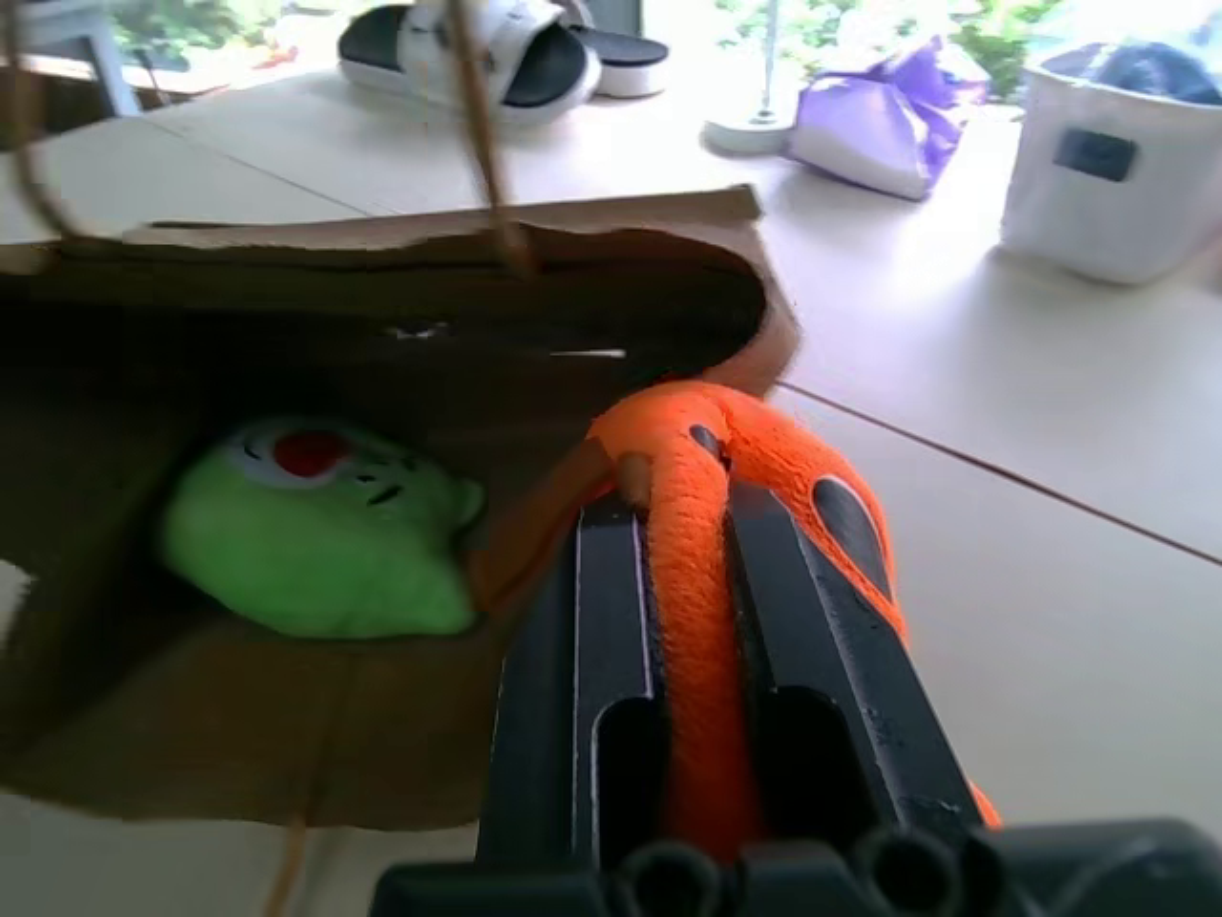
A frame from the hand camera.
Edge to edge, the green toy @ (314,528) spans 8.2 centimetres.
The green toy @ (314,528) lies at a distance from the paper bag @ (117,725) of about 6.8 centimetres.
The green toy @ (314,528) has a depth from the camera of 20.8 centimetres.
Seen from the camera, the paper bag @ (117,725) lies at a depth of 19.0 centimetres.
